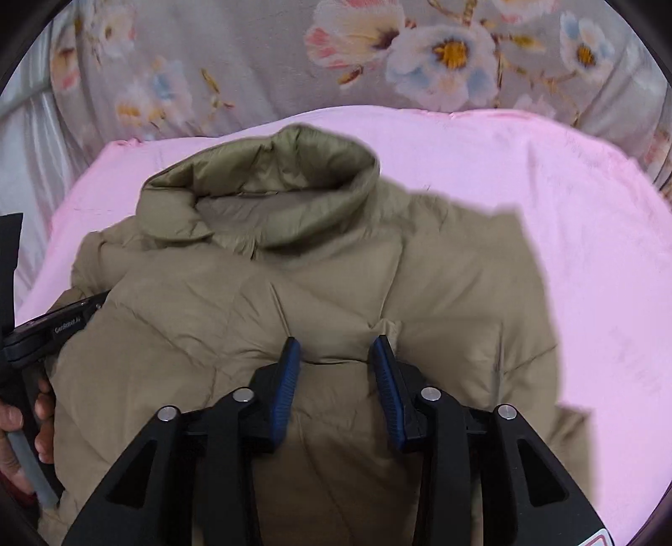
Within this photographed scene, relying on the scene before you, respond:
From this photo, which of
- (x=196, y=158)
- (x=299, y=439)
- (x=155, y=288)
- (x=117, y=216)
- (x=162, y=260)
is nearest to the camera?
(x=299, y=439)

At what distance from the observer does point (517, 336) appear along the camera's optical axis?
0.11 metres

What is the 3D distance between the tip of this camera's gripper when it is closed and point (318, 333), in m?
0.02

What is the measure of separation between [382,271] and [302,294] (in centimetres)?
4.8

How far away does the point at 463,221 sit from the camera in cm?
18.2

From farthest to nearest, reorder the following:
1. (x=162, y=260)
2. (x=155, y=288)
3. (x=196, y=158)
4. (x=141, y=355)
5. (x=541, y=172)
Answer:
(x=541, y=172)
(x=196, y=158)
(x=162, y=260)
(x=155, y=288)
(x=141, y=355)

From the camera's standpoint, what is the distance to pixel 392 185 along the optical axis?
0.732ft

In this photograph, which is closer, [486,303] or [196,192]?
[486,303]

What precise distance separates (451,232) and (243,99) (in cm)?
49.3

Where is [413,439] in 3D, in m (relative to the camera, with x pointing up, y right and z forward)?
(-0.043, 0.021, 0.061)

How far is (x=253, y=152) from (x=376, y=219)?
0.465 ft

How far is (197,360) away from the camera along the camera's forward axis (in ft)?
0.37

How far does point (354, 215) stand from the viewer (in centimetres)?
19.3

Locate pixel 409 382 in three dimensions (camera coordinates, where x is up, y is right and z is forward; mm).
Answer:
(-34, 25, 83)

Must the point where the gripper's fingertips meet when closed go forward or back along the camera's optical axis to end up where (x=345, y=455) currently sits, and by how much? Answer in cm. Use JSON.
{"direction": "back", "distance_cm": 4.6}

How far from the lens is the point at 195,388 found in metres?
0.10

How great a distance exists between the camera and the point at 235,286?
14.2cm

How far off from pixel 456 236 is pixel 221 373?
167 millimetres

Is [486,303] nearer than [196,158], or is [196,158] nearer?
[486,303]

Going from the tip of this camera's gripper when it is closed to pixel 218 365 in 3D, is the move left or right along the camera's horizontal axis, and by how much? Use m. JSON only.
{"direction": "left", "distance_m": 0.059}

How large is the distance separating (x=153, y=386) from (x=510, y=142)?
1.748ft

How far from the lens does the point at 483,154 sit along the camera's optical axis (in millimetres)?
296

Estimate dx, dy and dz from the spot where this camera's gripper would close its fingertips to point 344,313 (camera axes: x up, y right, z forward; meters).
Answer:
(0.021, 0.002, 0.003)

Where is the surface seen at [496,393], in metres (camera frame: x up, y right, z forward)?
(-0.048, 0.069, 0.090)

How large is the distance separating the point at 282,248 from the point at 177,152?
1.484 ft

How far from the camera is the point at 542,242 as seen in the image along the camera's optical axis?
0.19 m

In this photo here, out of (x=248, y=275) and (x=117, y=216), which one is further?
(x=117, y=216)
